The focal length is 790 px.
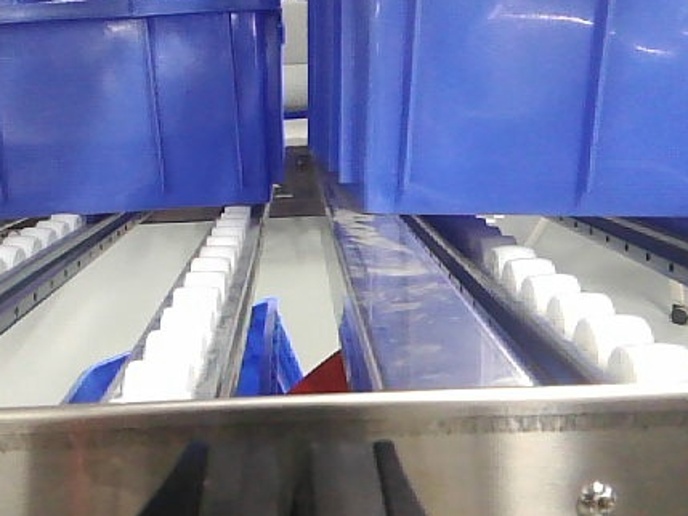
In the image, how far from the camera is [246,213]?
2.174 ft

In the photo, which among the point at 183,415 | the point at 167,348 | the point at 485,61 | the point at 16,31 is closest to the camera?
the point at 183,415

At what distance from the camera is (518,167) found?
18.56 inches

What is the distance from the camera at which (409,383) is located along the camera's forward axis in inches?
9.71

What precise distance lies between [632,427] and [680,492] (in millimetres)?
18

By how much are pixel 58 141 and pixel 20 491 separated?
1.670ft

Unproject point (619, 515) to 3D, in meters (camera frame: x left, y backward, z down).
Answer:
(-0.062, -0.187, 0.059)

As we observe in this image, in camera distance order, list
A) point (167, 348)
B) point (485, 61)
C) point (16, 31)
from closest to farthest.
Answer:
point (167, 348), point (485, 61), point (16, 31)

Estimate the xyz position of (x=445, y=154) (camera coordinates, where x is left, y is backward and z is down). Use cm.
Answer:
(-5.8, -46.6, -6.0)

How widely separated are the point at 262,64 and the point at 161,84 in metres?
0.089

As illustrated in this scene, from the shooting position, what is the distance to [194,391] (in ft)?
0.861

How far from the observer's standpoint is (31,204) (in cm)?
65.8

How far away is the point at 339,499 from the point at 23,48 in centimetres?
61.6

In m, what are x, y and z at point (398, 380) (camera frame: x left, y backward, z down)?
(-0.017, -0.245, 0.038)

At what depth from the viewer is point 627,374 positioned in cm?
27.6

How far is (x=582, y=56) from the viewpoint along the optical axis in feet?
1.478

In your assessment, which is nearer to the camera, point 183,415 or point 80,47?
point 183,415

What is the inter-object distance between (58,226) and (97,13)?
172 millimetres

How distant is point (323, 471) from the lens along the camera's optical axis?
0.320 feet

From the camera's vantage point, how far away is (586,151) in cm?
46.9

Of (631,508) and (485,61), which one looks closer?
(631,508)

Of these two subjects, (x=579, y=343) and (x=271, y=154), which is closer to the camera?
(x=579, y=343)
